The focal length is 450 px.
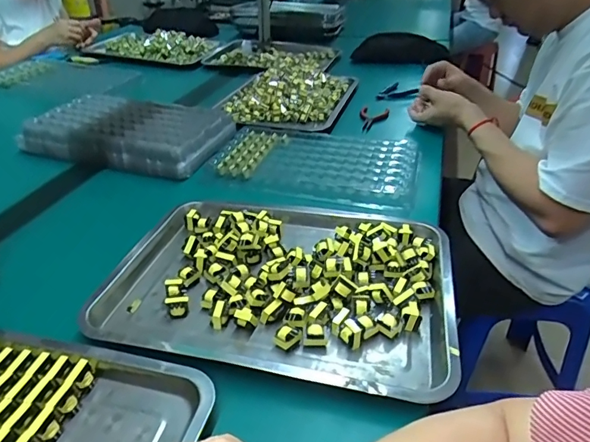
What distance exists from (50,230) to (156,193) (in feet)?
0.801

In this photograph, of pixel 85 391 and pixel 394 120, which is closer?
pixel 85 391

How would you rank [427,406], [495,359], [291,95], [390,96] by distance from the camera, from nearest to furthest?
[427,406] < [291,95] < [390,96] < [495,359]

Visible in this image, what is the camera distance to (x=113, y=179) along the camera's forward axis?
80.6 cm

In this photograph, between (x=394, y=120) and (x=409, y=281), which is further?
(x=394, y=120)

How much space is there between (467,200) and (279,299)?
2.132 ft

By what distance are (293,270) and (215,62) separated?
40.00 inches

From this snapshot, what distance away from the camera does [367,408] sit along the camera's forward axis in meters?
0.398

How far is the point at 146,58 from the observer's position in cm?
135.9

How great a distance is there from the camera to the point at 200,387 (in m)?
0.400

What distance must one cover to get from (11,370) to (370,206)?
488 millimetres

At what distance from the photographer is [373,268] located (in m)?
0.551

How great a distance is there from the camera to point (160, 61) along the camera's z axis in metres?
1.299

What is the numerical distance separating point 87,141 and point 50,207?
0.527 ft

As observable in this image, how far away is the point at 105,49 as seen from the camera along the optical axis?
1.434 metres

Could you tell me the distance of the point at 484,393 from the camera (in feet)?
3.573

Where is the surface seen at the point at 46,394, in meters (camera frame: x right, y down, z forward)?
(-0.221, 0.155, 0.400)

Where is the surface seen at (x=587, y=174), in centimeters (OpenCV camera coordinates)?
(43.3, -6.8, 66.4)

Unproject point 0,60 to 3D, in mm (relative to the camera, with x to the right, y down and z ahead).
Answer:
(-870, -474, 1330)

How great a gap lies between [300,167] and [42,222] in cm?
51.0

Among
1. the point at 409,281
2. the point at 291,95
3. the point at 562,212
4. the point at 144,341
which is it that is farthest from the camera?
the point at 291,95

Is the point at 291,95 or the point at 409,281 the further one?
the point at 291,95

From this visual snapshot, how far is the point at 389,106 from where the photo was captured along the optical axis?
3.465 feet
